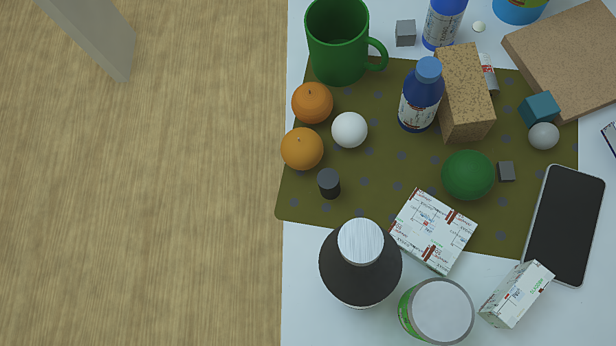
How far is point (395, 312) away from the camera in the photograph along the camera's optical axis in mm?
542

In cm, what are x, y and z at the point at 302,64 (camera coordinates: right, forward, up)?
(-0.9, 67.7, 17.4)

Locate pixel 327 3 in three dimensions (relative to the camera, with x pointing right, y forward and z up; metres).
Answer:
(0.028, 0.600, 0.240)

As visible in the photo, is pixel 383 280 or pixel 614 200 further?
pixel 614 200

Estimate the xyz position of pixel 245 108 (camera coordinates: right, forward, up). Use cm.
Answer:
(-23.6, 160.9, 24.7)

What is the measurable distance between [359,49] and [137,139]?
1260 millimetres

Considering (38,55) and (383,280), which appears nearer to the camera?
(383,280)

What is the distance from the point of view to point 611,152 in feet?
1.892

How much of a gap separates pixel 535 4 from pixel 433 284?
0.447m

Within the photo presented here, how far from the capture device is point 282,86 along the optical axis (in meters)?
1.621

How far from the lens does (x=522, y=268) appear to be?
49.9 centimetres

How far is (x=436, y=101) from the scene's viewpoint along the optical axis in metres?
0.534

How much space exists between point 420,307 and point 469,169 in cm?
19.1

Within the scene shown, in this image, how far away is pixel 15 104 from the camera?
1.736 m

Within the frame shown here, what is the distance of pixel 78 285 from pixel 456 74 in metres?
1.430

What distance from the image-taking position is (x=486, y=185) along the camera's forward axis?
20.72 inches

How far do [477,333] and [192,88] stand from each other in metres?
1.424

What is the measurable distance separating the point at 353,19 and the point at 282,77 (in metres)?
1.035

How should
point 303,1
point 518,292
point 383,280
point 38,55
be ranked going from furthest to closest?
point 38,55, point 303,1, point 518,292, point 383,280

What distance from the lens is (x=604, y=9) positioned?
0.624 m

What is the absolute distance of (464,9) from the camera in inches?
22.79

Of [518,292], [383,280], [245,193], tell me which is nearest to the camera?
[383,280]
